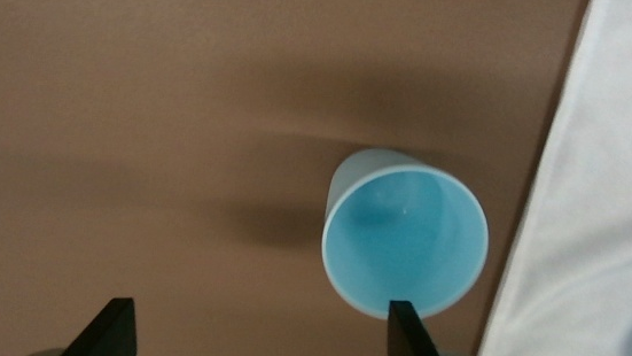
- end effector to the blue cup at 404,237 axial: 12 centimeters.
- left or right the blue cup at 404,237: Right.
